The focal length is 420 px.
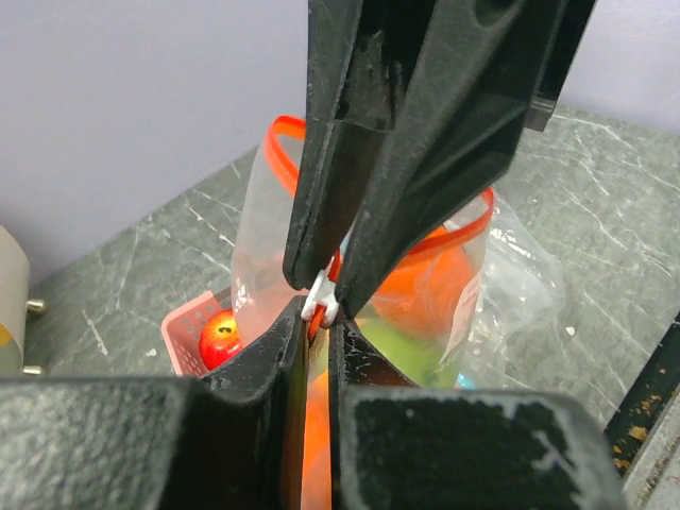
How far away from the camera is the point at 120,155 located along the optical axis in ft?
2.13

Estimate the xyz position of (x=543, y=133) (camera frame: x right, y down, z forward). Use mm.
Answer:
(347, -211, 700)

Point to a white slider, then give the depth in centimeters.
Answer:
[317,301], 12.3 centimeters

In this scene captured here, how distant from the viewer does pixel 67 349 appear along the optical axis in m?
0.56

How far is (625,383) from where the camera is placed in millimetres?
411

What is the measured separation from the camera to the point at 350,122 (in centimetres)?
10.8

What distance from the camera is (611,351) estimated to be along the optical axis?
435 mm

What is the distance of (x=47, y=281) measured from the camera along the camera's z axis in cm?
65.3

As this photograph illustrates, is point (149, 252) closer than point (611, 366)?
No

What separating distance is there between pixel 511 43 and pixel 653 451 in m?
0.43

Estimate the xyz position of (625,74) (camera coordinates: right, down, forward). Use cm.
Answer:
(48.0, -30.7, 68.9)

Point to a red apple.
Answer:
(220, 339)

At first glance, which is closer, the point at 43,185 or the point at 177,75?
the point at 43,185

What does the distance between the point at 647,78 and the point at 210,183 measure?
759mm

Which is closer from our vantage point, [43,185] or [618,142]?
[43,185]

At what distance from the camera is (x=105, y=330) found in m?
0.57

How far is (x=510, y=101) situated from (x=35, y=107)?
64.1cm

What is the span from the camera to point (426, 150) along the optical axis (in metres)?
0.10

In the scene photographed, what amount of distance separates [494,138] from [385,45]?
0.134 ft
